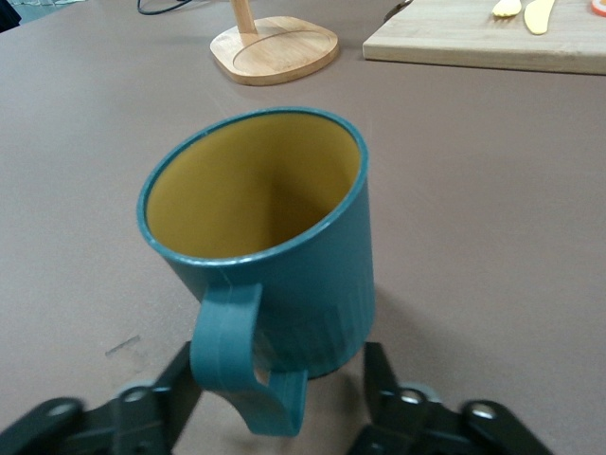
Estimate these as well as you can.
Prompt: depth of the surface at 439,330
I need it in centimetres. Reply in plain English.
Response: Relative to the camera, the surface at 439,330 sits at a depth of 17.7 cm.

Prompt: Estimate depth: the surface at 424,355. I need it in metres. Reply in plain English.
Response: The camera is separated from the surface at 424,355 by 0.170 m.

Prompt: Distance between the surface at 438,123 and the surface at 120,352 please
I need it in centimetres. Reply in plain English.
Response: The segment joining the surface at 438,123 and the surface at 120,352 has a length of 27.5 cm.

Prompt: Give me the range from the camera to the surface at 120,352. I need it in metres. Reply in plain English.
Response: The z-distance from the camera to the surface at 120,352 is 0.203 m.

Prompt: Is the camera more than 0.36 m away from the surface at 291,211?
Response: No.

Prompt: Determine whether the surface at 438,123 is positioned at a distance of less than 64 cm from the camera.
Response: Yes.

